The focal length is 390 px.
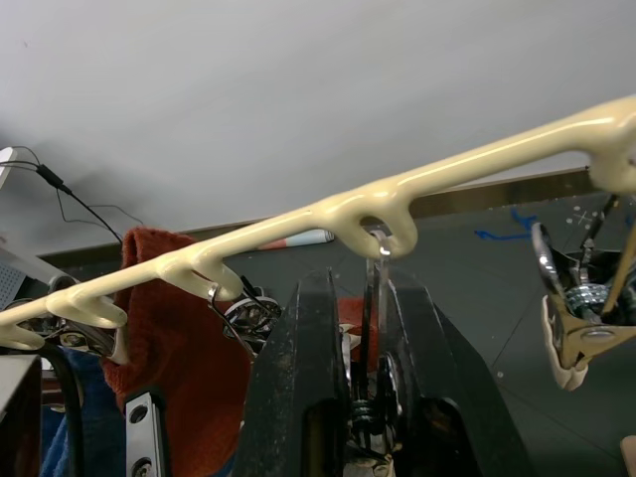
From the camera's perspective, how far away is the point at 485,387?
64 millimetres

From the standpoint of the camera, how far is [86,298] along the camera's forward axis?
0.340 feet

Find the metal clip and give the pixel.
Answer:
(367, 327)

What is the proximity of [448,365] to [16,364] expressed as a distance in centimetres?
12.6

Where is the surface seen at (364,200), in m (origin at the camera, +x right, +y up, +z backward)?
(0.009, 0.007, -0.077)

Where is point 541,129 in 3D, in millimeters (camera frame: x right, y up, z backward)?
(39, 18, -67)

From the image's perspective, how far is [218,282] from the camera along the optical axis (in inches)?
3.58

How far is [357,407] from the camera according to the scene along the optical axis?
71 mm

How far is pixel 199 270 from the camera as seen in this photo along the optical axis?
8.8 cm

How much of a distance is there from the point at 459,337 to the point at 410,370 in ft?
0.041

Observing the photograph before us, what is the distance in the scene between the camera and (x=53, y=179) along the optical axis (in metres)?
0.893

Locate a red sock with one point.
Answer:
[163,328]

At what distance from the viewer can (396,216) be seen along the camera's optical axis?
0.247ft

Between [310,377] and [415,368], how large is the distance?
0.018m

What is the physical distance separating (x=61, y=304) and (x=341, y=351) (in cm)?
8.5

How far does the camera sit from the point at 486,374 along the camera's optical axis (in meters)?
0.065

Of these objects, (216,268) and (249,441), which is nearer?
(249,441)
